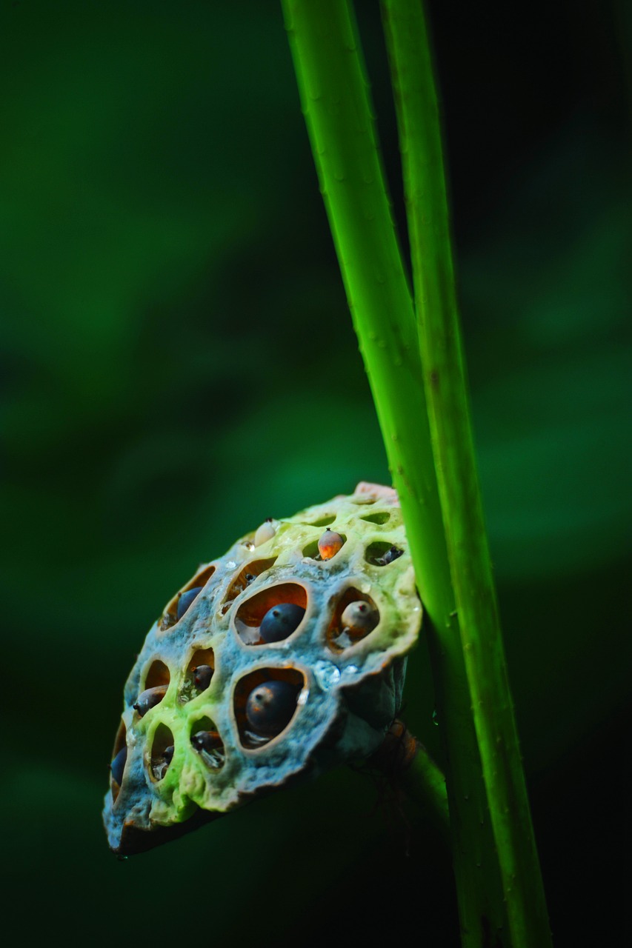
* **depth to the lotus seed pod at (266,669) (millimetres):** 218
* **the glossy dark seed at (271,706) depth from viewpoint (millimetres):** 211
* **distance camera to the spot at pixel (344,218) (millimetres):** 203
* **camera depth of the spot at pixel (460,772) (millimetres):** 220
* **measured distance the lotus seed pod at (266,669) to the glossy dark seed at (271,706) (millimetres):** 9
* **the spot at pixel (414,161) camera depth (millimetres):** 194
